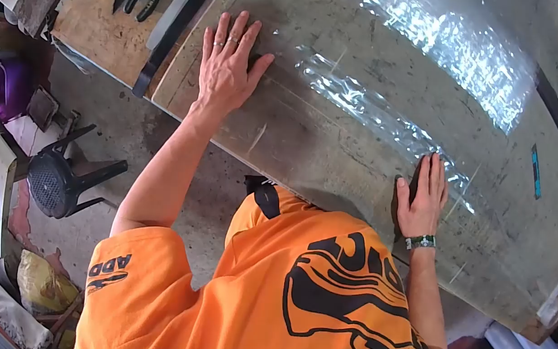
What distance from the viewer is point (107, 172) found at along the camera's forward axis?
1.20 meters

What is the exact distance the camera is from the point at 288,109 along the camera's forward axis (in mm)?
475

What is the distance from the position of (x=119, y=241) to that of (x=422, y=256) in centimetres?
47.6

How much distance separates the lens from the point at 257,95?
1.532ft

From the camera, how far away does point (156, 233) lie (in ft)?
1.02

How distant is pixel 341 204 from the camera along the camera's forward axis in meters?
0.52

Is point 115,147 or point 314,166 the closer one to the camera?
point 314,166

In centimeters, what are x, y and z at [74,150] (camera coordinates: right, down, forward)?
(-121.4, -13.3, 132.4)

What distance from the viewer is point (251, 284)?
23.4 centimetres

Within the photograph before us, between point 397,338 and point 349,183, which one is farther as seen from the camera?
point 349,183

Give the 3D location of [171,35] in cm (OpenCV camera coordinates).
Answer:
(-20.2, -26.2, 45.2)

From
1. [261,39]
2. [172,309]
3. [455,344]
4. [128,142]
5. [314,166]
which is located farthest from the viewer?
[455,344]

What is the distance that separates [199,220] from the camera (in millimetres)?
1437

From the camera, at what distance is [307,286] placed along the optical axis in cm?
25.2

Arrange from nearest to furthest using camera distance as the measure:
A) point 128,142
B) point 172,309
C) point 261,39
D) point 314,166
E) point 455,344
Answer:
point 172,309, point 261,39, point 314,166, point 128,142, point 455,344

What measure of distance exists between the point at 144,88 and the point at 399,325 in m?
0.55

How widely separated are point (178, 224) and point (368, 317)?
1332 mm

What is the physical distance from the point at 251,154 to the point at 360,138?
201 mm

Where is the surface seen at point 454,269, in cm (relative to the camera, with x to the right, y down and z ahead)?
(44.1, 24.0, 57.0)

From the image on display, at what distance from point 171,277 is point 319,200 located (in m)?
0.33

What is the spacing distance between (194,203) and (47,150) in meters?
0.80

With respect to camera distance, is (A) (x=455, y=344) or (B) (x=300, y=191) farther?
(A) (x=455, y=344)

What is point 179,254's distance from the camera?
0.986 feet
